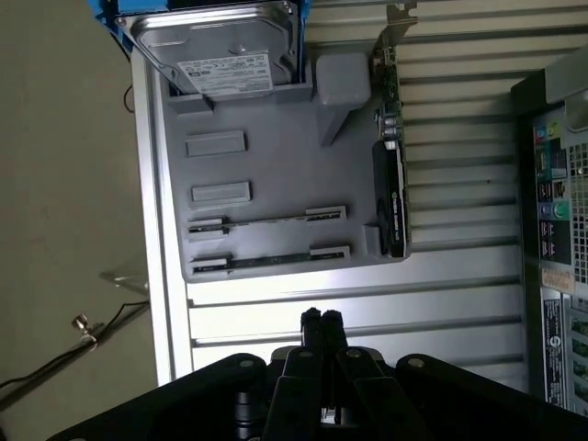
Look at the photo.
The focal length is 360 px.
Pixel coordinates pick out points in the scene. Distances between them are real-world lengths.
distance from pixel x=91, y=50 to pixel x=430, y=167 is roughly 1236 millimetres
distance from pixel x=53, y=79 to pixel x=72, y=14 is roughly 217 millimetres
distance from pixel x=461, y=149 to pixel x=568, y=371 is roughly 231 millimetres
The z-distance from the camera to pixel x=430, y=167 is 348 millimetres.
